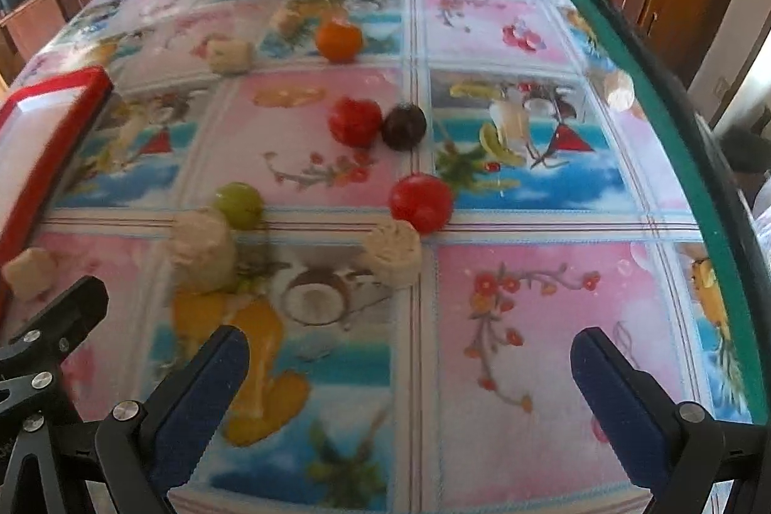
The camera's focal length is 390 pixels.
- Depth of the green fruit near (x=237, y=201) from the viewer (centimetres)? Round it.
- 18 cm
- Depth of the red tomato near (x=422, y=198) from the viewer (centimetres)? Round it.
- 17 cm
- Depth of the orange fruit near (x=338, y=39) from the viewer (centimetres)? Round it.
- 26 cm
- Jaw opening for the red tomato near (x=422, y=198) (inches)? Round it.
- 1 in
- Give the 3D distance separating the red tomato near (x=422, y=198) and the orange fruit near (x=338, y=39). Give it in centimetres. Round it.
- 16 cm
